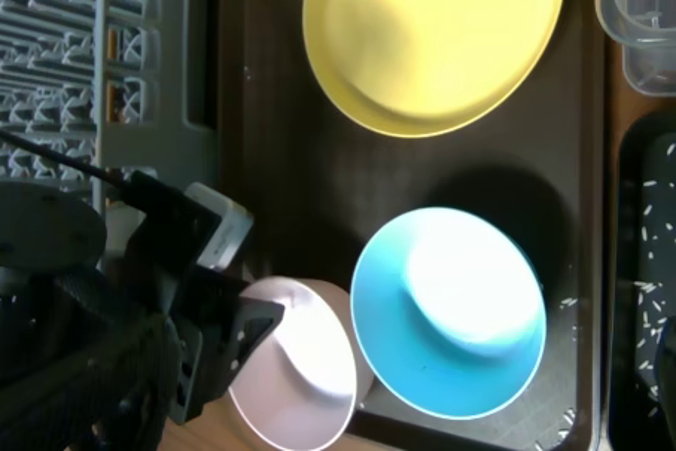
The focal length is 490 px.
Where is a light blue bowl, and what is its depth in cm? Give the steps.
Pixel: (450, 329)
Opposite edges: (359, 343), (536, 284)
Apparent size = √((536 - 359)² + (343 - 284)²) = 187 px
Physical size ≈ 11.4 cm
Distance = focal length · physical size / apparent size = 490 · 11.4 / 187 = 29.9 cm
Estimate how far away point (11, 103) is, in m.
0.554
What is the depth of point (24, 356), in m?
0.195
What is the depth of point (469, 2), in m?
0.313
